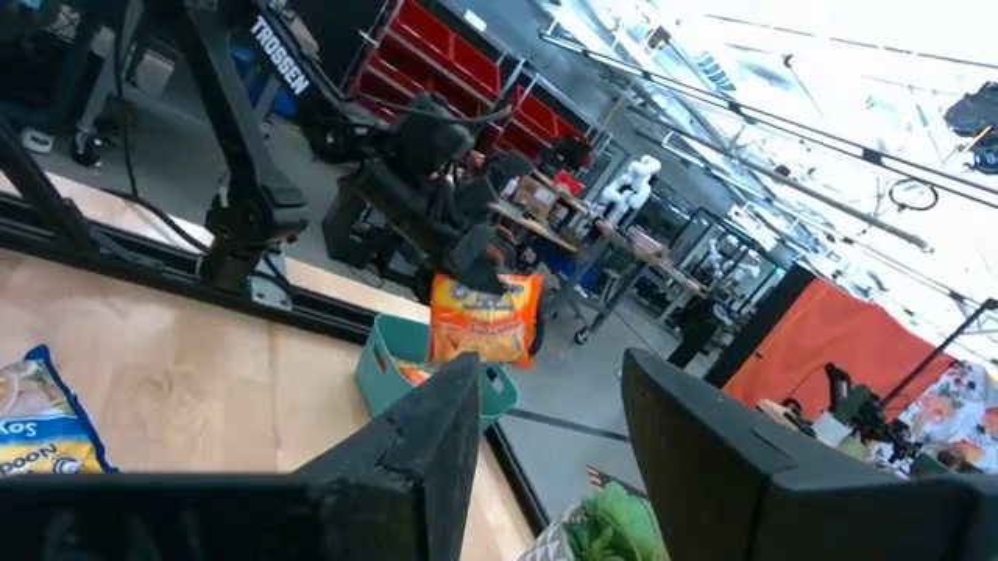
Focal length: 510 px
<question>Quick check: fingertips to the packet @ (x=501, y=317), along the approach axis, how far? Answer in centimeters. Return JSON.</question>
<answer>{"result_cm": 38.8}</answer>
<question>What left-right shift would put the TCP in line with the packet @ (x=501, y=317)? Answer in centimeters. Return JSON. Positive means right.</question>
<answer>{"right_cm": -1.1}</answer>
